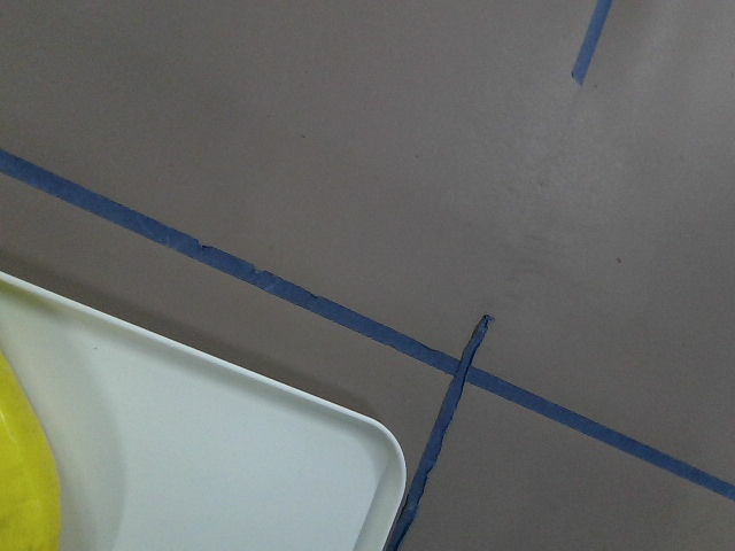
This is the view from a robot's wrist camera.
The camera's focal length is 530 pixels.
What distance is the surface at 454,525 from the camera at?
[A] 1.476 m
[B] 0.680 m
[C] 0.145 m
[D] 0.314 m

D

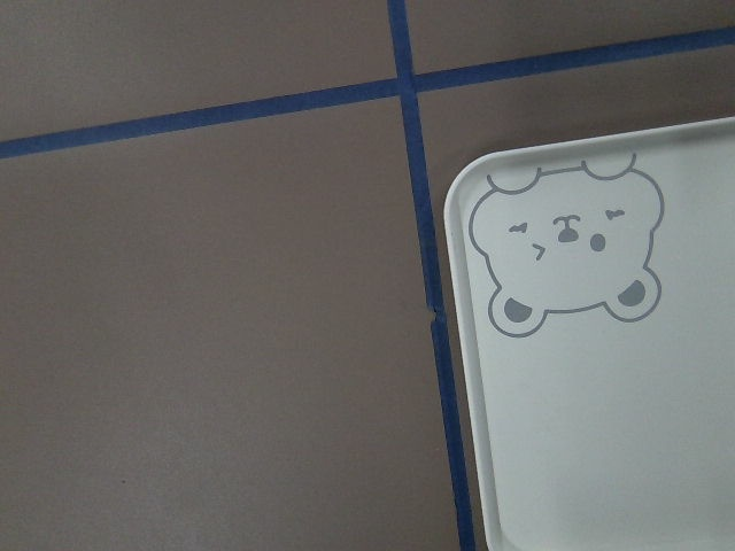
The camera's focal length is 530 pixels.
What distance is the surface at 188,442 from the camera at?
[A] 0.107 m
[B] 0.190 m
[C] 0.339 m
[D] 0.603 m

C

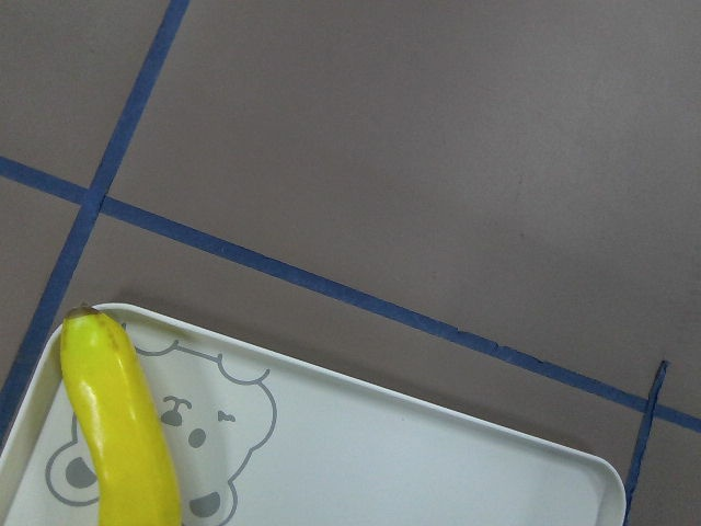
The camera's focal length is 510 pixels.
What distance is the surface at 395,219 from the camera at?
[A] 0.328 m
[B] 0.677 m

A

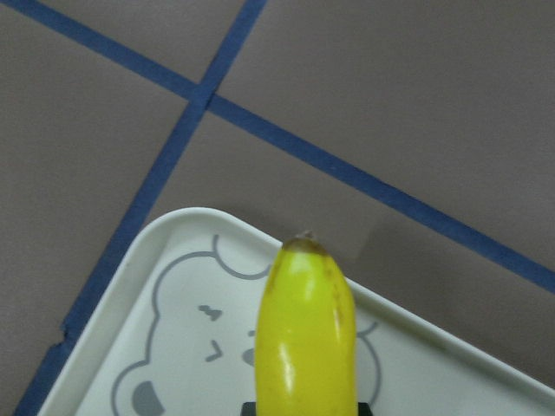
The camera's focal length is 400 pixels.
What distance is the surface at 179,237 from the camera at?
[A] 0.199 m
[B] 0.020 m
[C] 0.093 m
[D] 0.043 m

A

